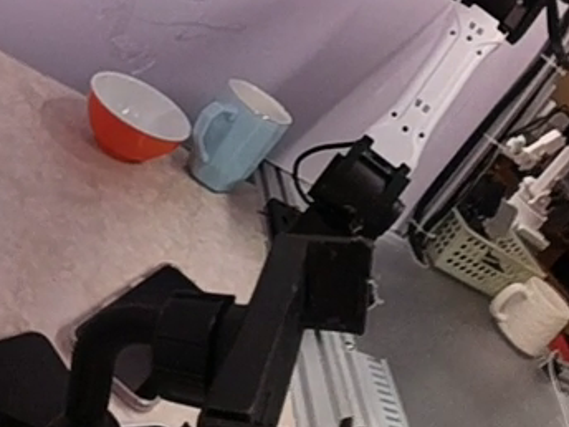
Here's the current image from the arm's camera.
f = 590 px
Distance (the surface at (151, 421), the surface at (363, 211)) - 29.5 centimeters.
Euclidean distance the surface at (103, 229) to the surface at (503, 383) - 53.7 centimeters.
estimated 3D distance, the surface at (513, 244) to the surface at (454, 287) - 22.1 centimeters.
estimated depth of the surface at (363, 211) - 56.1 centimeters.
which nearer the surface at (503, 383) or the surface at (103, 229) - The surface at (103, 229).
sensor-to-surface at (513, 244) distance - 101.8 centimeters.
